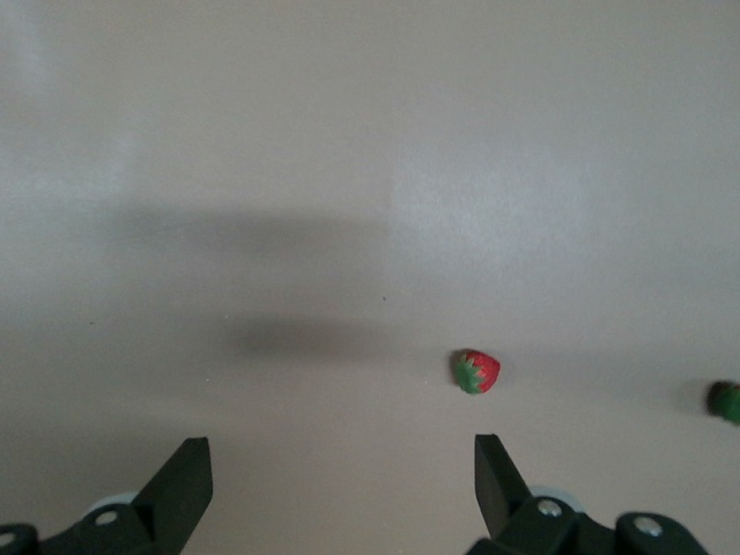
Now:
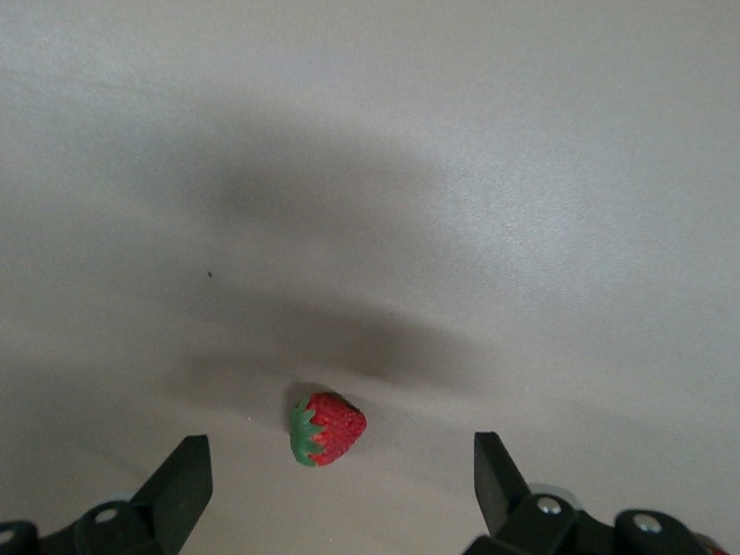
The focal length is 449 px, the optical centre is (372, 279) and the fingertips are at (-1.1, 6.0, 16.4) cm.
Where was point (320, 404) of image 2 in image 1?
[474, 355]
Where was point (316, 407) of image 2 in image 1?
[473, 357]
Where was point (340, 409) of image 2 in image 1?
[485, 355]
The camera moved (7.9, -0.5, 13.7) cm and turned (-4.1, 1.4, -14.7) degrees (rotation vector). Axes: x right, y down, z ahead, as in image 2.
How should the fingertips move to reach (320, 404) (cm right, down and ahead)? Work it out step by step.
Match in image 1: (474, 355)
Lens distortion: small
Corrected for the turn = (474, 355) rotated by (4.1, -1.4, 14.7) degrees = (443, 344)
Shift in x = 443 − 320 = 123 px
Pixels from centre = 443 − 372 = 71 px
Depth = (focal length × move right − pixels from centre × move ahead) / shift = (449 × 7.9 − 71 × 13.7) / 123 = (3547.1 − 972.7) / 123 = 2574.4 / 123 = 20.9 cm
Right of the camera = (x − centre x) × depth / focal length = (320 − 372) × 20.9 / 449 = -2.4 cm
Down from the camera = (y − centre y) × depth / focal length = (404 − 279) × 20.9 / 449 = 5.8 cm
Offset = (right, down, depth) − fingertips = (-2.4, 5.8, 20.9) − (-1.1, 6.0, 16.4) = (-1.3, -0.2, 4.5) cm
Between the fingers? no
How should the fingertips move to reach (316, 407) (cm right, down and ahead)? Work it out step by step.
Match in image 1: (473, 357)
Lens distortion: small
Corrected for the turn = (473, 357) rotated by (4.1, -1.4, 14.7) degrees = (442, 346)
Shift in x = 442 − 316 = 126 px
Pixels from centre = 442 − 372 = 70 px
Depth = (focal length × move right − pixels from centre × move ahead) / shift = (449 × 7.9 − 70 × 13.7) / 126 = (3547.1 − 959) / 126 = 2588.1 / 126 = 20.5 cm
Right of the camera = (x − centre x) × depth / focal length = (316 − 372) × 20.5 / 449 = -2.6 cm
Down from the camera = (y − centre y) × depth / focal length = (407 − 279) × 20.5 / 449 = 5.8 cm
Offset = (right, down, depth) − fingertips = (-2.6, 5.8, 20.5) − (-1.1, 6.0, 16.4) = (-1.5, -0.2, 4.1) cm
Between the fingers? no
